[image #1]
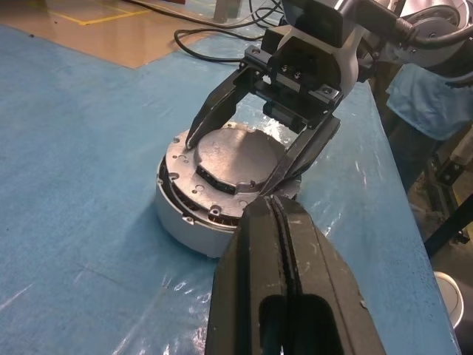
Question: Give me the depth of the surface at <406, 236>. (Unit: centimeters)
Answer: 24.1 centimeters

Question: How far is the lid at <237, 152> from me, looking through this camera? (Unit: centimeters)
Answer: 19.6 centimeters

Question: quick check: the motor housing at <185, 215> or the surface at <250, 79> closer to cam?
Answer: the motor housing at <185, 215>

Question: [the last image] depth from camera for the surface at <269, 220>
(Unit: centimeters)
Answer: 7.9 centimeters

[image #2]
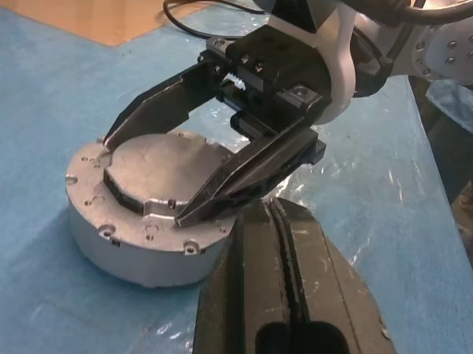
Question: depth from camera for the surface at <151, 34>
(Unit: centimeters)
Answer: 45.0 centimeters

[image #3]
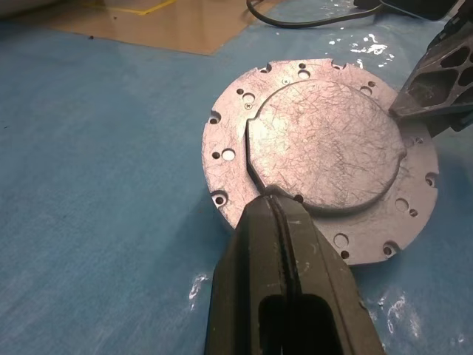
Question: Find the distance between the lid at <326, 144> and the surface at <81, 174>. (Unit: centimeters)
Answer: 13.7 centimeters

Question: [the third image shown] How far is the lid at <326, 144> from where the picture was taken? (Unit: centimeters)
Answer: 11.3 centimeters

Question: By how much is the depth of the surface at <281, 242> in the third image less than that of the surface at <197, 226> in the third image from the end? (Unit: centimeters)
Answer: 9.4 centimeters

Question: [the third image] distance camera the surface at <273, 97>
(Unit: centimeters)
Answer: 12.3 centimeters

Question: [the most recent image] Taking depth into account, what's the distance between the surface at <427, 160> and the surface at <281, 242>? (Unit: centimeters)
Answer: 8.7 centimeters

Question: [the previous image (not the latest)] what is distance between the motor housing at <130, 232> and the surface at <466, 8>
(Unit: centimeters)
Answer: 15.1 centimeters

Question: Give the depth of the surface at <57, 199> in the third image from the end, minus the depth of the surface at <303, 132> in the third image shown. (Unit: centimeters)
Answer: 7.5 centimeters

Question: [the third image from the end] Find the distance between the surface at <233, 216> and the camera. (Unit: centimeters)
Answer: 16.7 centimeters

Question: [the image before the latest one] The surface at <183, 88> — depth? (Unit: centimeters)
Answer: 19.6 centimeters

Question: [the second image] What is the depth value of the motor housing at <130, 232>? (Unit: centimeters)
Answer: 14.9 centimeters

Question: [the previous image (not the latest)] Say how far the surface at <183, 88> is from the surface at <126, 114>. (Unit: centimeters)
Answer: 3.5 centimeters

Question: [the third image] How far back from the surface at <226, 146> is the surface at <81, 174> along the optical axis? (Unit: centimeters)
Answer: 5.0 centimeters

